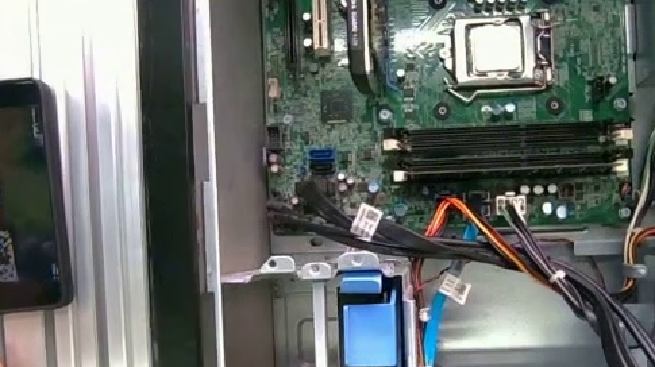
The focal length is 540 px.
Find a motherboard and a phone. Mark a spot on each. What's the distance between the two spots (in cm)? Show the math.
Motherboard: pixel (444, 53), depth ≈ 35.8 cm
Phone: pixel (18, 235), depth ≈ 38.1 cm
Offset across the image ≈ 32.9 cm
Depth offset = 38.1 − 35.8 = 2.3 cm
Straight-line distance = √(offset across the image² + depth offset²) = √(32.9² + 2.3²) = 33.0 cm
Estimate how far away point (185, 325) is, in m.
0.209
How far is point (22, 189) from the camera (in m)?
0.380
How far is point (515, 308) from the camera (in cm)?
37.8
